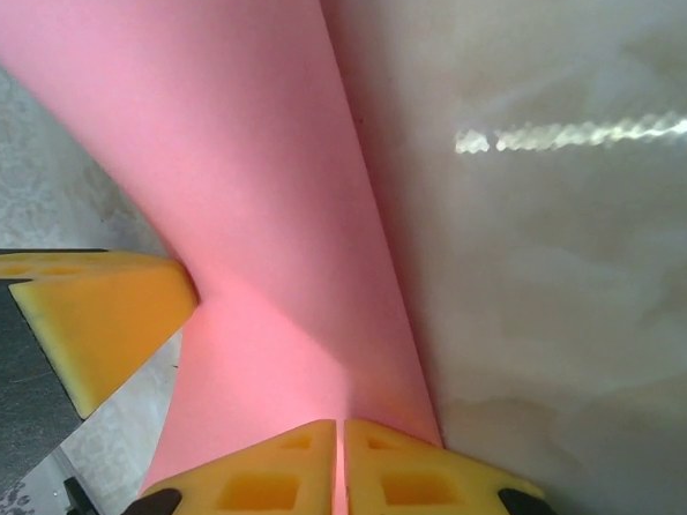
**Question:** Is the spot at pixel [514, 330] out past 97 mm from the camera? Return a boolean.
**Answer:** False

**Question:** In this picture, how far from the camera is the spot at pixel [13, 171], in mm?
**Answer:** Its depth is about 265 mm.

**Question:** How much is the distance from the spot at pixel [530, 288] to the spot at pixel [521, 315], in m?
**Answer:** I'd say 0.004 m.

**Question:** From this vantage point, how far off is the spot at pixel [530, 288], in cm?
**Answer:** 5.8 cm, roughly.

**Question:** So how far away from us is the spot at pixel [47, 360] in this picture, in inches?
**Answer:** 3.7 in.

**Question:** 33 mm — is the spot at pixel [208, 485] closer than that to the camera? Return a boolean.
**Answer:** False

